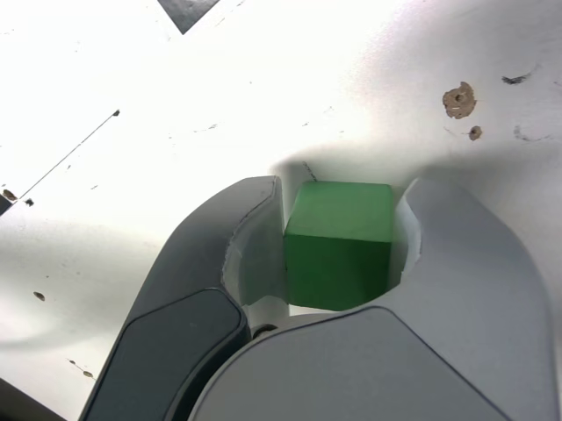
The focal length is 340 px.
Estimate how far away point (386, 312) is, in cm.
6.2
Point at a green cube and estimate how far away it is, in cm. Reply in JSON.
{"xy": [338, 232], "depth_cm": 11.7}
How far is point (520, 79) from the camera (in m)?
0.116
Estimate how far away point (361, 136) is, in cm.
14.0
